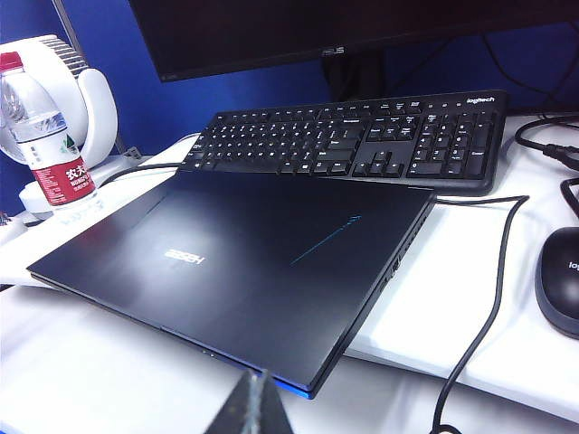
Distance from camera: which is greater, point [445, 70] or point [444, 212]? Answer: Point [445, 70]
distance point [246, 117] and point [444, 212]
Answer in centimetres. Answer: 36.4 cm
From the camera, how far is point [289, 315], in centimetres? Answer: 28.7 cm
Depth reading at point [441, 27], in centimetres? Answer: 44.6 cm
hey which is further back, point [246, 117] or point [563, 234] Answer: Point [246, 117]
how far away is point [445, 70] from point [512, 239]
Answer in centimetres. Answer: 35.1 cm
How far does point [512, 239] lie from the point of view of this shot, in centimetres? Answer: 34.3 cm
